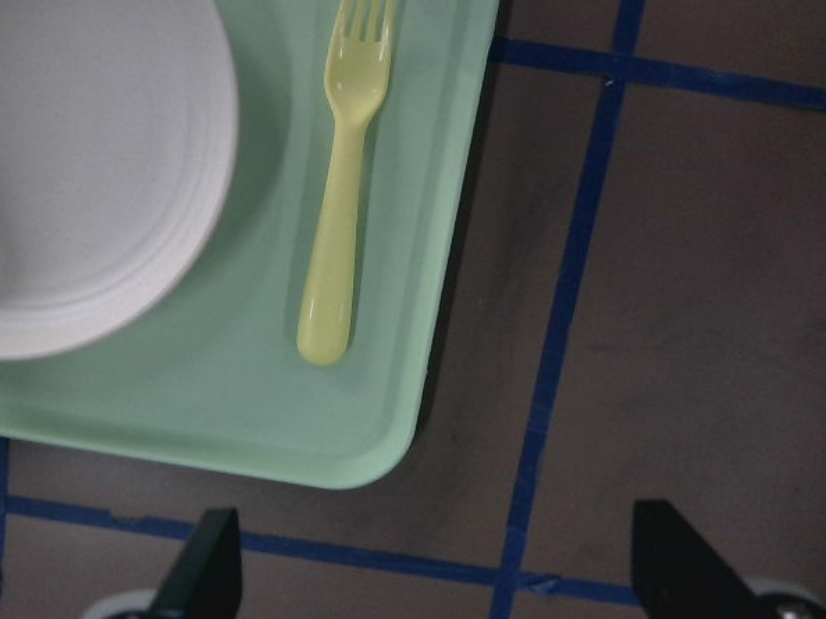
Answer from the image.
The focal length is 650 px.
Q: Along the gripper's pointing direction, how far is the fingertip plane from the plate at (x=77, y=160)?
[A] 5 in [B] 3 in
A: A
Q: Teleop check: in the wrist view, should I jog up or down to line up with the plate at (x=77, y=160), and how far?
[A] down 4 in [B] up 4 in
A: B
Q: If the end effector travels 2 in straight along where it's pointed, does it stop short of the fork at (x=342, y=188)?
[A] Yes [B] No
A: A
Q: If the gripper were to line up with the plate at (x=77, y=160), would it shift left or right?
[A] right [B] left
A: B
Q: teleop check: sideways distance from claw to the fork at (x=342, y=188)?
[A] left 1 in [B] right 1 in
A: A
